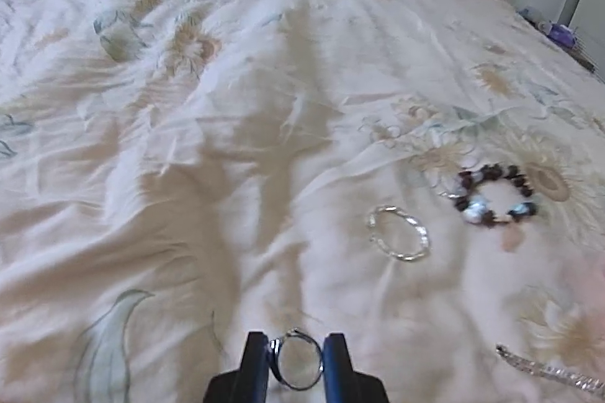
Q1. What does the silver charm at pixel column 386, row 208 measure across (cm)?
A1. Maybe 4cm.

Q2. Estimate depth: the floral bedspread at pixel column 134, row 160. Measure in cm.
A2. Close to 20cm.

